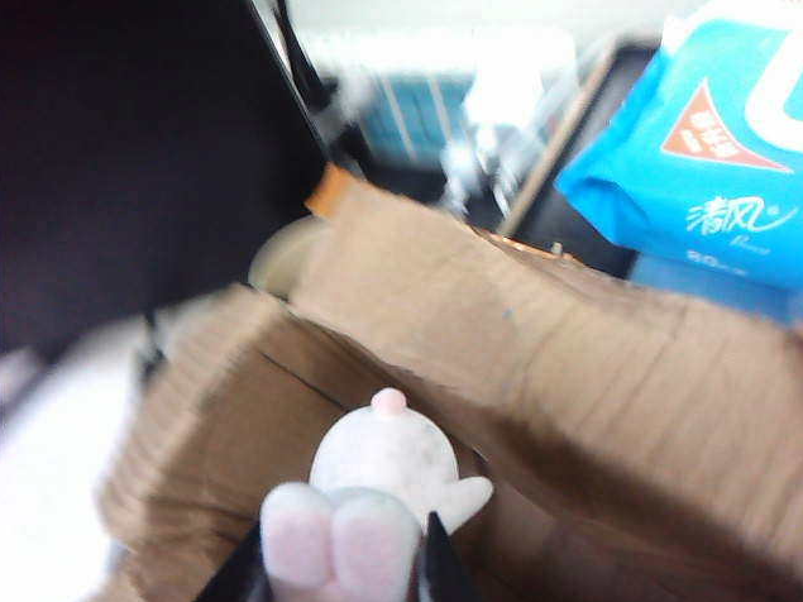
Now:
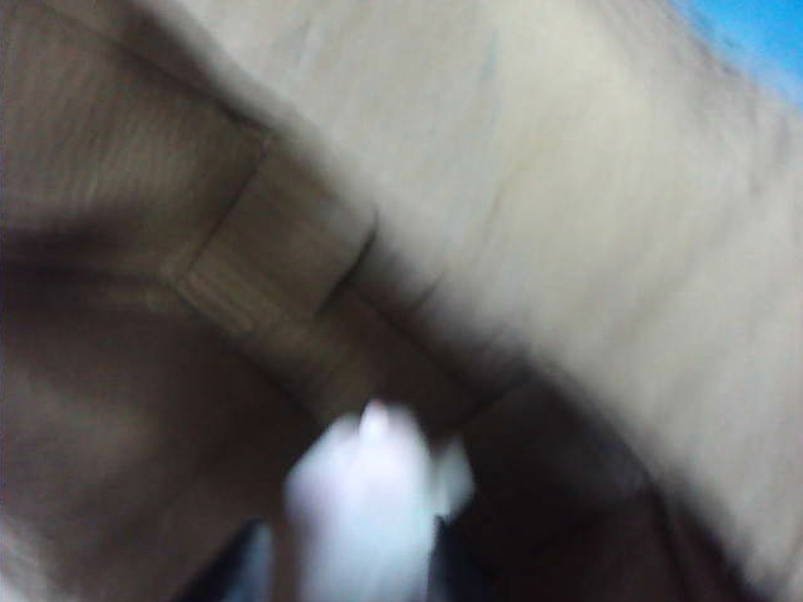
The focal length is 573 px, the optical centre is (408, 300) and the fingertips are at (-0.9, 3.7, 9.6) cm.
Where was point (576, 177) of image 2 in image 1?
[568, 348]
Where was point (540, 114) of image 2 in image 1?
[542, 329]
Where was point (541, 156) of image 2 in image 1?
[546, 344]
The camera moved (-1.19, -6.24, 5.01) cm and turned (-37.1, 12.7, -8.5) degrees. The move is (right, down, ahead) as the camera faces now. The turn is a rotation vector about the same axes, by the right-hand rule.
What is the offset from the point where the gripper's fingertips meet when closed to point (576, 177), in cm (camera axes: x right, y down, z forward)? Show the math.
In image 1: (568, 348)
Lens distortion: small
Corrected for the turn = (568, 348) rotated by (37.1, -12.7, 8.5) degrees = (469, -38)
Shift in y = -38 - 177 = -215 px
Pixels from centre = -38 - 300 = -338 px
Depth = (focal length × move down - pixels from centre × move ahead) / shift = (573 × (-6.24) - (-338) × 5.01) / (-215) = (-3575.52 - (-1693.38)) / (-215) = -1882.14 / (-215) = 8.8 cm
Right of the camera = (x - centre x) × depth / focal length = (576 - 408) × 8.8 / 573 = 2.6 cm
Down from the camera = (y - centre y) × depth / focal length = (177 - 300) × 8.8 / 573 = -1.9 cm
From the fingertips = (right, down, depth) - fingertips = (2.6, -1.9, 8.8) - (-0.9, 3.7, 9.6) = (3.5, -5.6, -0.8) cm
Between the fingers? no
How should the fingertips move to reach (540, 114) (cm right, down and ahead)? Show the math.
In image 1: (542, 329)
Lens distortion: small
Corrected for the turn = (542, 329) rotated by (37.1, -12.7, 8.5) degrees = (446, -69)
Shift in y = -69 - 114 = -183 px
Pixels from centre = -69 - 300 = -369 px
Depth = (focal length × move down - pixels from centre × move ahead) / shift = (573 × (-6.24) - (-369) × 5.01) / (-183) = (-3575.52 - (-1848.69)) / (-183) = -1726.83 / (-183) = 9.4 cm
Right of the camera = (x - centre x) × depth / focal length = (540 - 408) × 9.4 / 573 = 2.2 cm
Down from the camera = (y - centre y) × depth / focal length = (114 - 300) × 9.4 / 573 = -3.1 cm
From the fingertips = (right, down, depth) - fingertips = (2.2, -3.1, 9.4) - (-0.9, 3.7, 9.6) = (3.1, -6.8, -0.2) cm
Between the fingers? no
